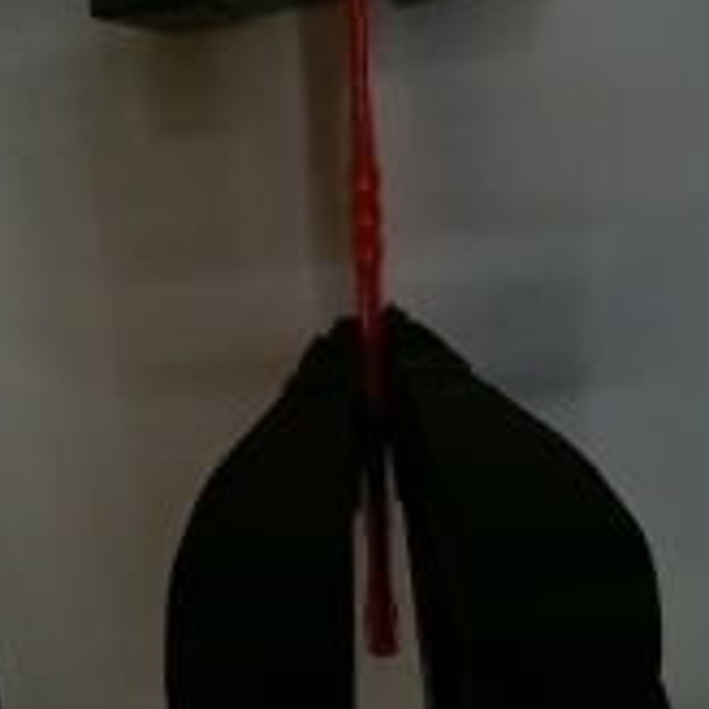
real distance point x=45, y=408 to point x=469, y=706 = 13.8cm.
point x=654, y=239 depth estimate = 15.1cm.
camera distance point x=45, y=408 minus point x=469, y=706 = 10.0cm.
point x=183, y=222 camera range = 16.1cm.
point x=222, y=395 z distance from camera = 17.1cm.
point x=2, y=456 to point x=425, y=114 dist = 13.0cm.
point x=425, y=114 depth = 15.0cm.
